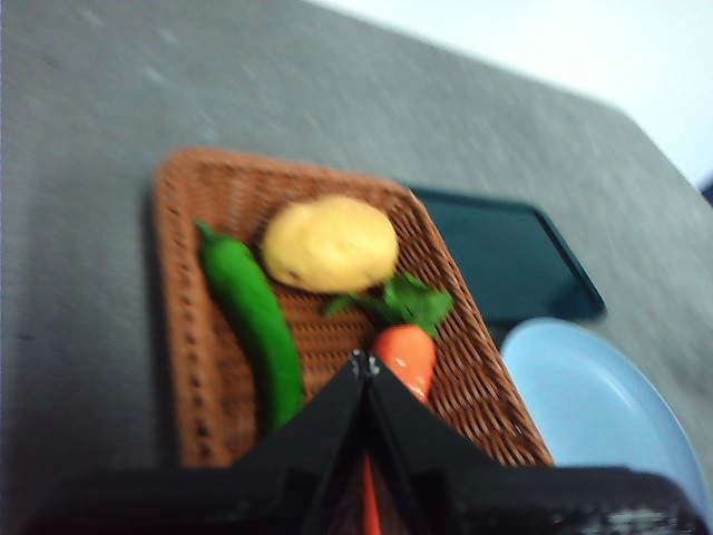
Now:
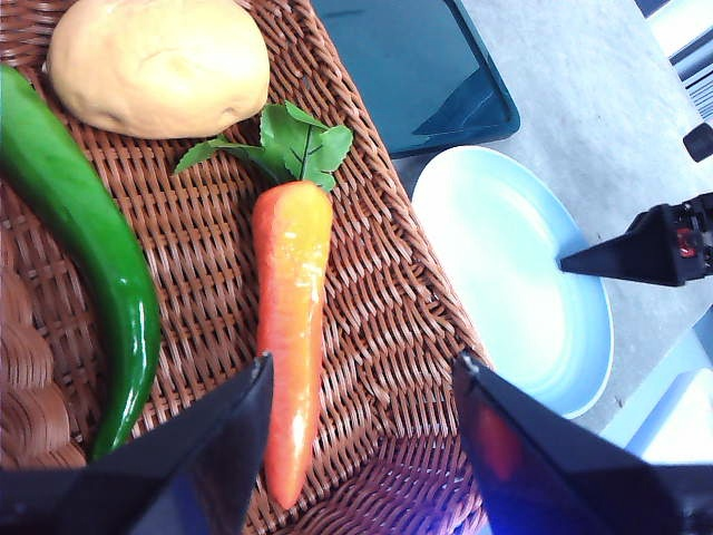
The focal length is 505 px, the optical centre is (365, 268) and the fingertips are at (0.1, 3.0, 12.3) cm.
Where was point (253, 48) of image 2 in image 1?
[387, 237]
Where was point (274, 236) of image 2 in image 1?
[389, 362]
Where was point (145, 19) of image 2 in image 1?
[325, 218]
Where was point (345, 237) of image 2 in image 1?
[443, 375]
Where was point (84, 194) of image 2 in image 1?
[271, 317]
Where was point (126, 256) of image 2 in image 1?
[289, 360]
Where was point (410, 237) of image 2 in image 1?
[496, 377]
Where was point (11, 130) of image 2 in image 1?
[235, 276]
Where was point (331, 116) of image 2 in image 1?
[437, 285]
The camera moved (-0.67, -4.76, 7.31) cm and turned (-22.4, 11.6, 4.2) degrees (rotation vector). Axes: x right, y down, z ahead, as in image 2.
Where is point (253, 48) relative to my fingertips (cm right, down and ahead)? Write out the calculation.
In image 1: (387, 237)
Lens distortion: small
With the camera's turn undone = (387, 237) rotated by (22.4, -11.6, -4.2) degrees = (269, 22)
Disparity in y = 22 − 48 = -26 px
Pixels from centre = 22 − 268 = -246 px
Depth = (focal length × move down − pixels from centre × move ahead) / disparity = (505 × (-4.76) − (-246) × 7.31) / (-26) = (-2403.8 − (-1798.26)) / (-26) = -605.54 / (-26) = 23.3 cm
Right of the camera = (x − centre x) × depth / focal length = (253 − 365) × 23.3 / 505 = -5.2 cm
Down from the camera = (y − centre y) × depth / focal length = (48 − 268) × 23.3 / 505 = -10.2 cm
From the fingertips = (right, down, depth) − fingertips = (-5.2, -10.2, 23.3) − (0.1, 3.0, 12.3) = (-5.3, -13.2, 11.0) cm
Between the fingers? no
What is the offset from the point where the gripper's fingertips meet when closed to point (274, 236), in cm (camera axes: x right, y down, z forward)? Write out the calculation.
In image 1: (389, 362)
Lens distortion: small
With the camera's turn undone = (389, 362) rotated by (22.4, -11.6, -4.2) degrees = (284, 163)
Disparity in y = 163 − 236 = -73 px
Pixels from centre = 163 − 268 = -105 px
Depth = (focal length × move down − pixels from centre × move ahead) / disparity = (505 × (-4.76) − (-105) × 7.31) / (-73) = (-2403.8 − (-767.55)) / (-73) = -1636.25 / (-73) = 22.4 cm
Right of the camera = (x − centre x) × depth / focal length = (274 − 365) × 22.4 / 505 = -4.0 cm
Down from the camera = (y − centre y) × depth / focal length = (236 − 268) × 22.4 / 505 = -1.4 cm
From the fingertips = (right, down, depth) − fingertips = (-4.0, -1.4, 22.4) − (0.1, 3.0, 12.3) = (-4.1, -4.4, 10.1) cm
Between the fingers? no
